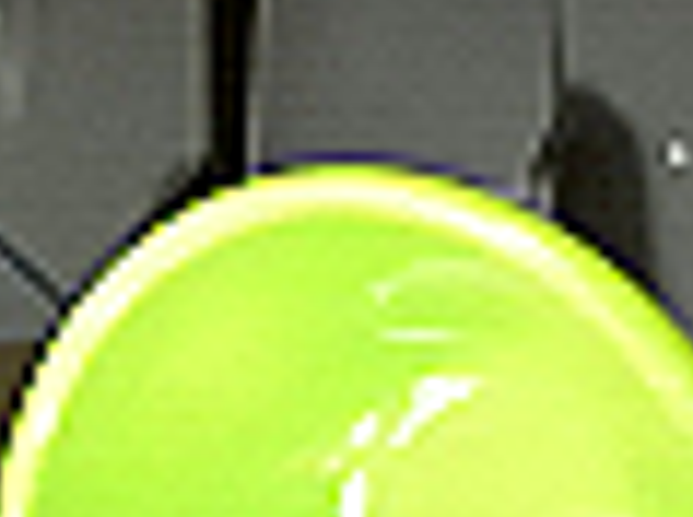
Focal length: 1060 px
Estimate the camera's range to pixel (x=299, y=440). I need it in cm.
Around 17.1 cm.
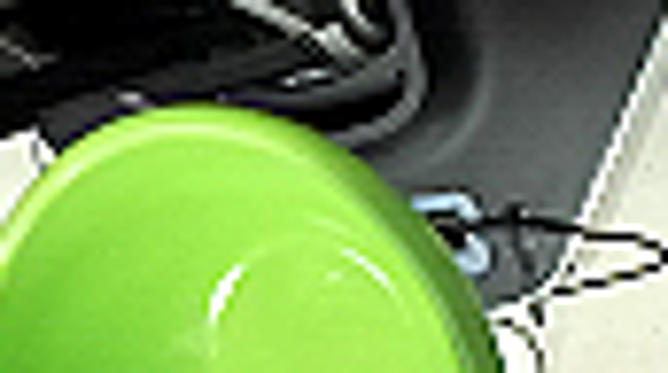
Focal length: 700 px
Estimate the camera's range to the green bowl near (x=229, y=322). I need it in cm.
Around 19.4 cm.
